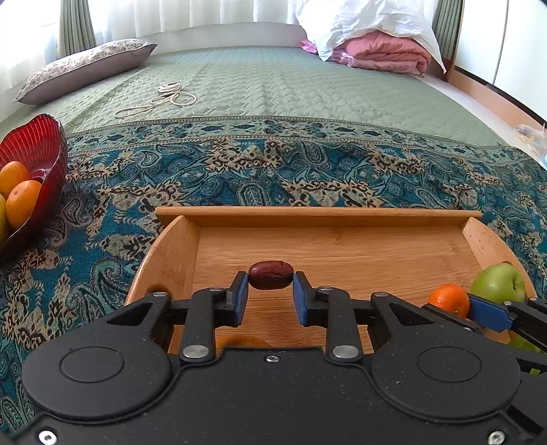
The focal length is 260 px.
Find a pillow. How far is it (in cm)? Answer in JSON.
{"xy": [85, 68], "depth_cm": 70.1}
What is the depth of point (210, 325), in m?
0.07
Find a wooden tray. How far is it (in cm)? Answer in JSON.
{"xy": [317, 216], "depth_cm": 22.9}
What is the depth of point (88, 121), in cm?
43.5
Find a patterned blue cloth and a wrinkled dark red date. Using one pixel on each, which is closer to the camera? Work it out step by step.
Patterned blue cloth: pixel (307, 170), depth ≈ 31.5 cm
Wrinkled dark red date: pixel (269, 275), depth ≈ 15.1 cm
Depths: 15.1 < 31.5
Closer: wrinkled dark red date
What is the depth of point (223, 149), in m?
0.33
